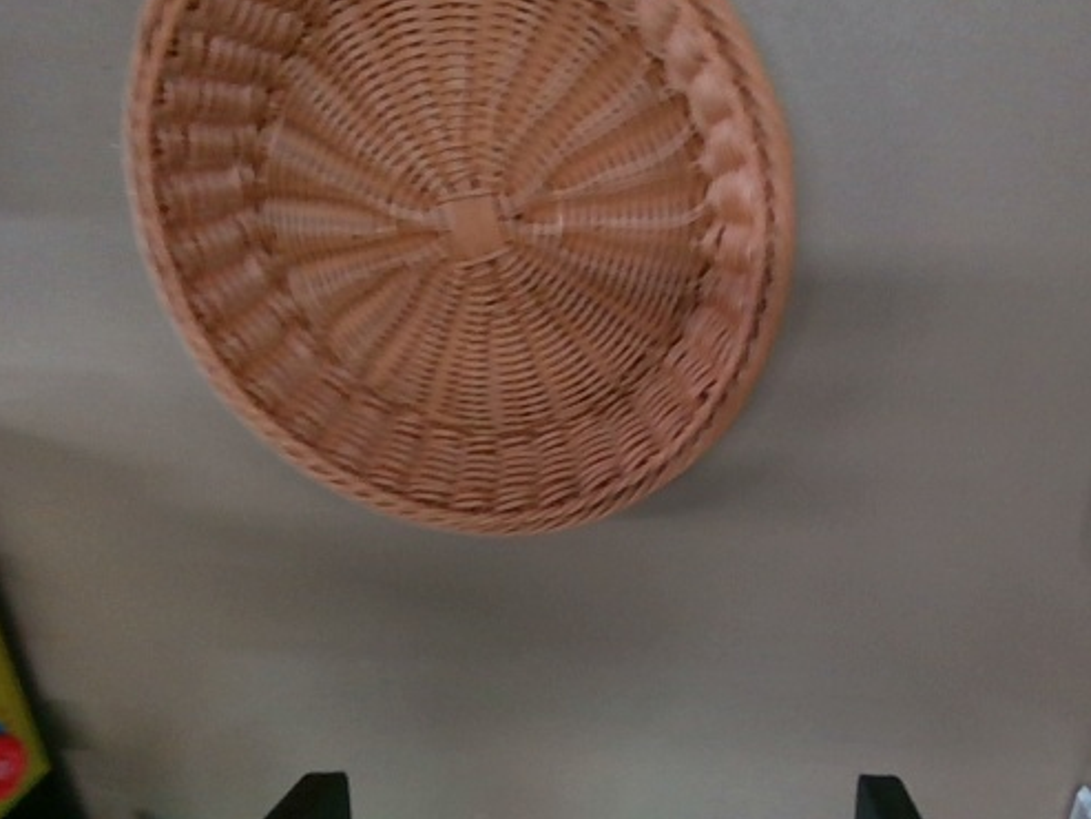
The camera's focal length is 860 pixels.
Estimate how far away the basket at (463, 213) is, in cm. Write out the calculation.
Actual span ≈ 29.0 cm
Edge pixels: (147, 251), (791, 251)
Span in the image = 791 − 147 = 644 px
Depth = focal length × actual span / span in the image = 860 × 29.0 / 644 = 38.7 cm
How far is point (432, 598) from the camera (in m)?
0.522
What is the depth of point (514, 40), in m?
0.379
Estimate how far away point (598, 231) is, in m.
0.412
